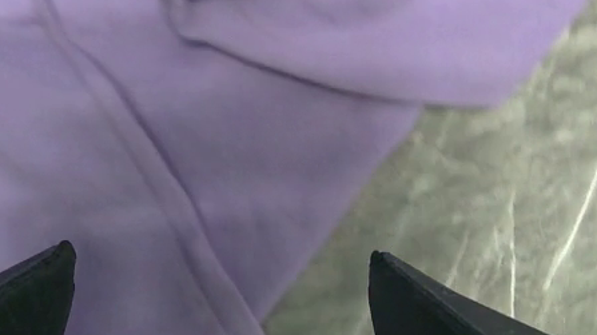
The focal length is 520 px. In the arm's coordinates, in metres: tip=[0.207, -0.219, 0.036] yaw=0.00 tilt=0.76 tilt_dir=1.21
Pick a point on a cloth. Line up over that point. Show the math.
Cloth: at (158, 71)
Going straight down, the gripper lands at: (199, 238)
Error right in the picture ≈ -0.012 m
Error up in the picture ≈ 0.053 m
Picture right, in the arm's axes = (cos(yaw), sin(yaw)) = (cos(0.00), sin(0.00)) = (1.000, 0.000)
Picture up, in the arm's axes = (-sin(yaw), cos(yaw)) = (0.000, 1.000)
Move = error right × picture right + error up × picture up = -0.012 × (1.000, 0.000) + 0.053 × (0.000, 1.000) = (-0.012, 0.053) m
Goal = tip + move = (0.207, -0.219) + (-0.012, 0.053) = (0.195, -0.166) m
Length of the move = √((-0.012)² + 0.053²) = 0.054 m
Lined up already (within 0.02 m)? 0.054 ≥ 0.02, so no
